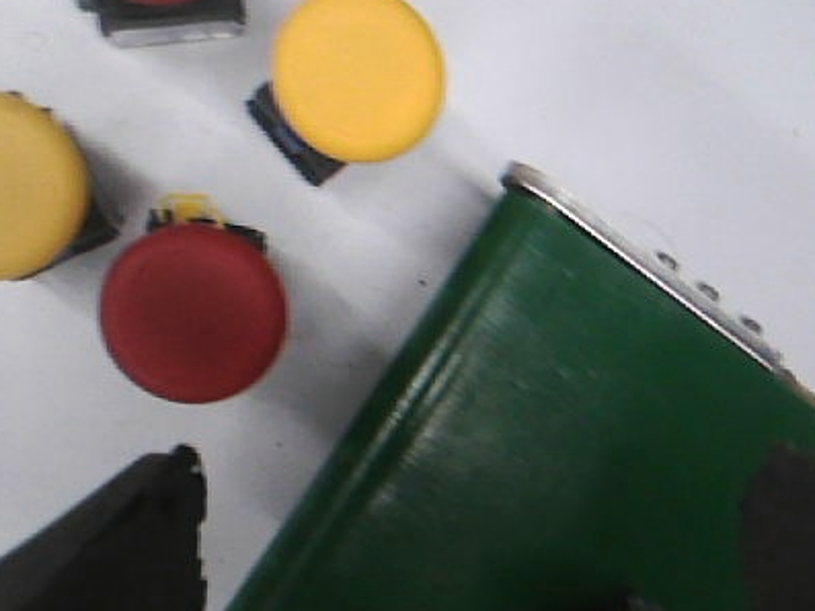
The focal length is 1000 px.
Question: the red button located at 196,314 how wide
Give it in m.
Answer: Around 0.037 metres, I'd say.

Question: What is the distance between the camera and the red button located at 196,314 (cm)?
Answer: 21.3 centimetres.

